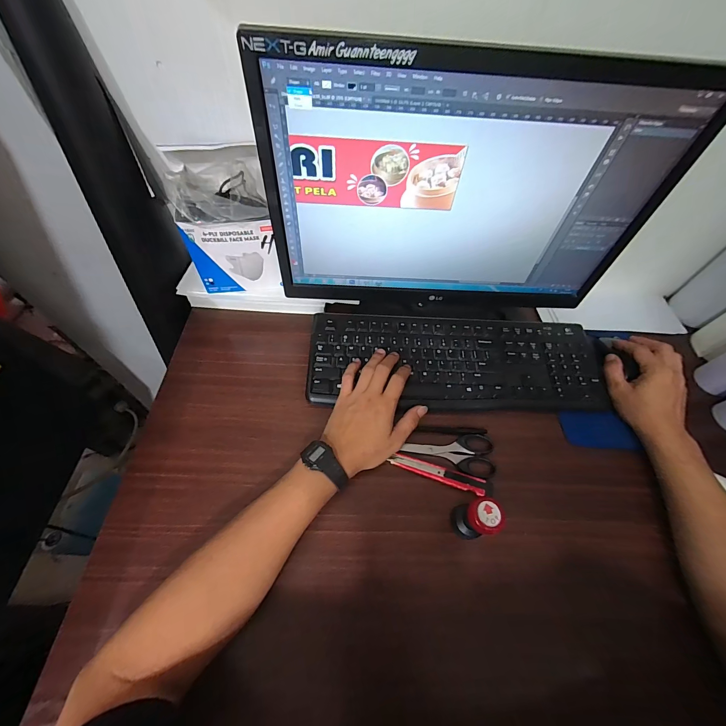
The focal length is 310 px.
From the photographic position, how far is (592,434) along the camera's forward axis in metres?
0.441

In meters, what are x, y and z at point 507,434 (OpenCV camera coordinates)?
(0.201, 0.100, 0.436)

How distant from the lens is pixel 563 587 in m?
0.356

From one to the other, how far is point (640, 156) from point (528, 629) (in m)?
0.505

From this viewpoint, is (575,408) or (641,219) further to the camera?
(575,408)

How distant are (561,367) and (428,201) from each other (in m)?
0.326

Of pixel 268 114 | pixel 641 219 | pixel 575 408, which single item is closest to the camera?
pixel 268 114

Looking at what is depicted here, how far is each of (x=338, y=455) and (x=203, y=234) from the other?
1.077ft

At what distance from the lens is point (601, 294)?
679 mm

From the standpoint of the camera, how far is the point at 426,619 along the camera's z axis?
34.4 centimetres

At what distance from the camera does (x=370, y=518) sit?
0.378 metres

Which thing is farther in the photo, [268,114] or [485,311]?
[485,311]

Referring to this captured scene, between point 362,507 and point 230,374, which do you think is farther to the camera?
point 230,374

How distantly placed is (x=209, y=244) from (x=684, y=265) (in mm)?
804

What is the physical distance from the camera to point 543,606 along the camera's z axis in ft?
1.153

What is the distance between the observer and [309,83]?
267 millimetres

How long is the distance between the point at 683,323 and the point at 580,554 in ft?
1.643

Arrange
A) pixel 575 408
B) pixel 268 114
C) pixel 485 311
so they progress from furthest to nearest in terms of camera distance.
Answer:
pixel 485 311
pixel 575 408
pixel 268 114

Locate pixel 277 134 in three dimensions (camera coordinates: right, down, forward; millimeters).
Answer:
(-80, -216, 297)

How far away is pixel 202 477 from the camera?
390mm

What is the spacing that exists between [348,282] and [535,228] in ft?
0.809

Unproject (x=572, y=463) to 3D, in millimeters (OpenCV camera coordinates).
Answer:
(287, 138, 429)

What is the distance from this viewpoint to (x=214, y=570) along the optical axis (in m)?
0.286
